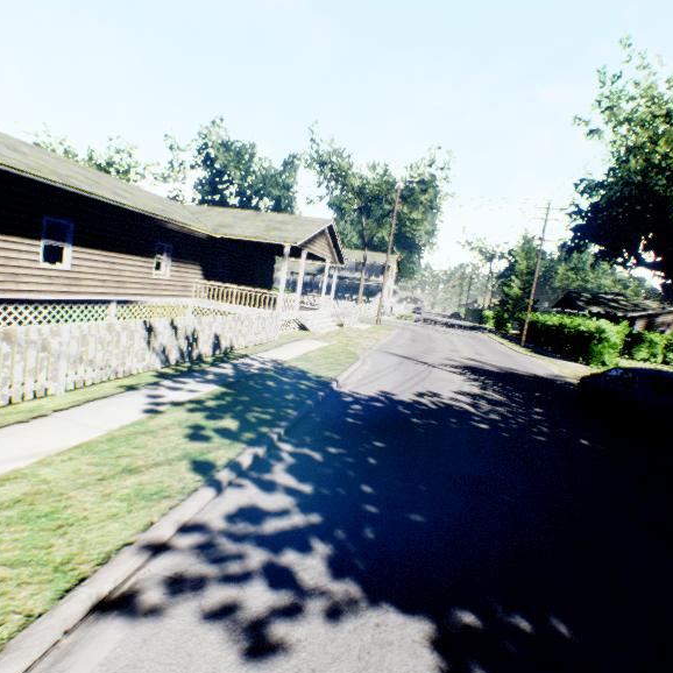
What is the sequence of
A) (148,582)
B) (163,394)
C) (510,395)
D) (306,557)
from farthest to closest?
1. (510,395)
2. (163,394)
3. (306,557)
4. (148,582)

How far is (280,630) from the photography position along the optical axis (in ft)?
9.47

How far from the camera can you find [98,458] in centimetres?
465

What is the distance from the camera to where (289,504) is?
451 centimetres

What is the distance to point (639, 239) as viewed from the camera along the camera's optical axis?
62563 mm

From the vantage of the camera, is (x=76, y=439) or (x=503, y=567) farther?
(x=76, y=439)

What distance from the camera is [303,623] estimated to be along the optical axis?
117 inches

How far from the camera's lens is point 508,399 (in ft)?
38.4

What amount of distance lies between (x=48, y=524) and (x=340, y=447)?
3985 millimetres

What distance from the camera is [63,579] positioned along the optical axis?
2.89 metres

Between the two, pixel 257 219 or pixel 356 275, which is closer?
pixel 257 219

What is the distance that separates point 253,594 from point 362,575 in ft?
3.36

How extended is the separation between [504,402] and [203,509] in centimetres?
968

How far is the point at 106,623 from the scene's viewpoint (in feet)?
8.96

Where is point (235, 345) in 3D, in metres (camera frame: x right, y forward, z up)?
(-3.48, 12.79, -0.29)

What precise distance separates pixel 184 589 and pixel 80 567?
2.76 feet

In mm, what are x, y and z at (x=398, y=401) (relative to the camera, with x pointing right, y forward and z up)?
(1604, 9736, -1667)

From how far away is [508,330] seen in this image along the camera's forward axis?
5476 cm

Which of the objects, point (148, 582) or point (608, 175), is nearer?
point (148, 582)

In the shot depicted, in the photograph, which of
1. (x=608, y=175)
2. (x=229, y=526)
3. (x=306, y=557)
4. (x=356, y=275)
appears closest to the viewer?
(x=306, y=557)

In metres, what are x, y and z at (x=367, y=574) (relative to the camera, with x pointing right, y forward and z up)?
(0.29, 3.59, -2.24)

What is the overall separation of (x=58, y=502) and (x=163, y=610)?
5.71 feet

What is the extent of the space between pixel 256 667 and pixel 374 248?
78.8m
